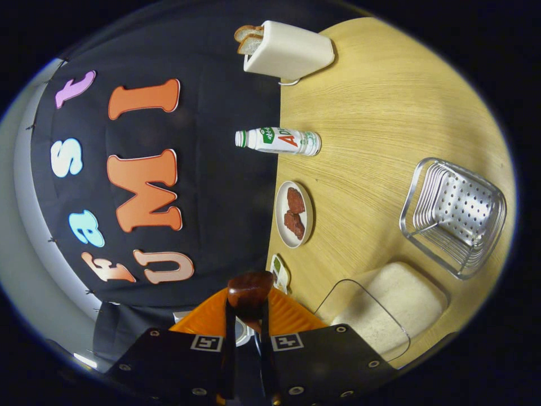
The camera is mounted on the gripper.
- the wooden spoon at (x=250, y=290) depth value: 0.10 metres
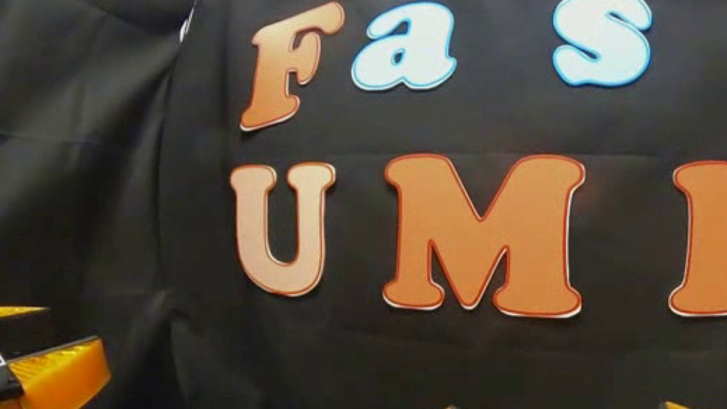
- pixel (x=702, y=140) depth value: 0.64 metres
